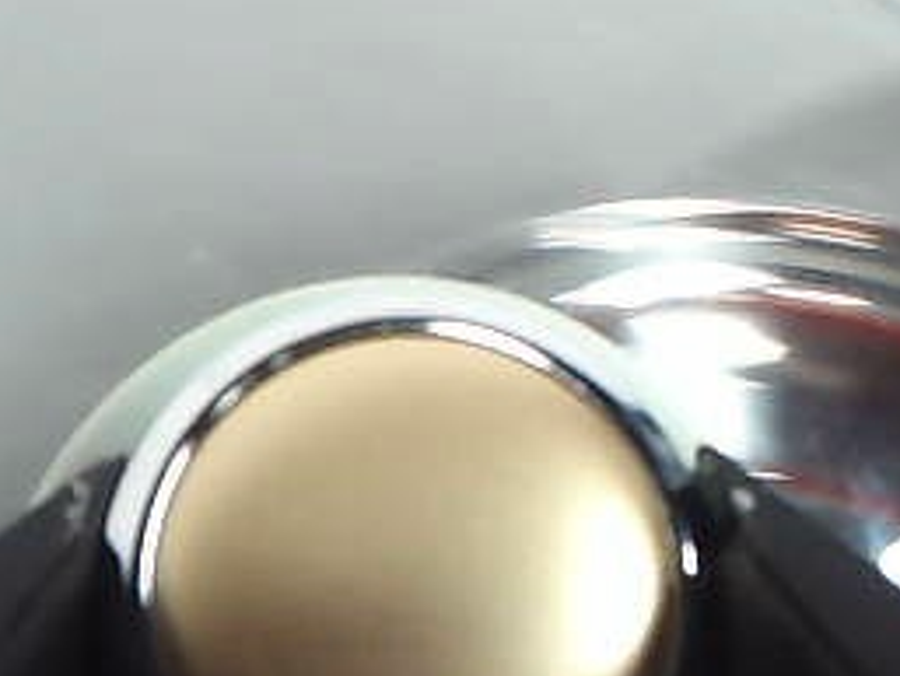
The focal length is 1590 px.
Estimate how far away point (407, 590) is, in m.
0.106
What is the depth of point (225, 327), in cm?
17.0
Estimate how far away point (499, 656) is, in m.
0.104
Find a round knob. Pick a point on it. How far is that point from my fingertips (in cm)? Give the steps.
Where the fingertips would meet: at (407, 505), depth ≈ 13.3 cm
Round knob: at (418, 551), depth ≈ 10.7 cm
Forward = object depth - fingertip depth = 10.7 - 13.3 = -2.6 cm
Right of the fingertips ≈ 0.1 cm
Down from the fingertips ≈ -0.2 cm
Total distance = √(forward² + right² + down²) = √((-2.6)² + 0.1² + (-0.2)²) = 2.6 cm
